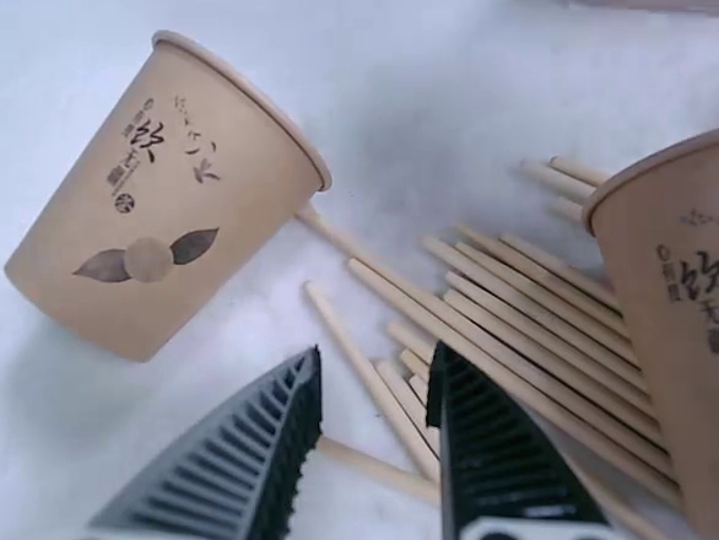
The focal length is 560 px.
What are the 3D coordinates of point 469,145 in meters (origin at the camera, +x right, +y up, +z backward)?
(0.038, 0.043, -0.193)

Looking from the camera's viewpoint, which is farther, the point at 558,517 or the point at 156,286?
the point at 156,286

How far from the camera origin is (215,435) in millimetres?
102

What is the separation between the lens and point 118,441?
168 mm

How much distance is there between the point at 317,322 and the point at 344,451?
0.130ft

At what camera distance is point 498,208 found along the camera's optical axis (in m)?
0.18

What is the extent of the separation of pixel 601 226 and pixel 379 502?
0.09 metres

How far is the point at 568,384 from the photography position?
16.0 cm

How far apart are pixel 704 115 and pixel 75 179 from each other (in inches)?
7.69

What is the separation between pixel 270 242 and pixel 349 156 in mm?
42

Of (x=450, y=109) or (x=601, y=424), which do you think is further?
(x=450, y=109)

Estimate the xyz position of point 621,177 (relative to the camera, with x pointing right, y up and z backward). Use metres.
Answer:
(0.060, 0.021, -0.129)

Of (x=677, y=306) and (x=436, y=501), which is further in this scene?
(x=436, y=501)

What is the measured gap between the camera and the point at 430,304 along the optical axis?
171mm

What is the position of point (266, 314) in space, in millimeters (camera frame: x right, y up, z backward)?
(-30, -14, -177)

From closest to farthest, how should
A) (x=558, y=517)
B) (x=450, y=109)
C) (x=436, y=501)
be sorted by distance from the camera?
1. (x=558, y=517)
2. (x=436, y=501)
3. (x=450, y=109)

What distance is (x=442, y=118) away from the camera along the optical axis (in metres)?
0.20

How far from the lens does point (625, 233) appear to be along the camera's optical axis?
13.2 cm

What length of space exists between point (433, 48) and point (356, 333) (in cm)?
11.3

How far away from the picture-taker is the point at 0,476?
168 mm

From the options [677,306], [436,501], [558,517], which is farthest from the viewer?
[436,501]

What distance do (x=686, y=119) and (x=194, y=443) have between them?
18.2cm

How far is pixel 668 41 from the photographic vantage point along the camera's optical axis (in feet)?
0.65
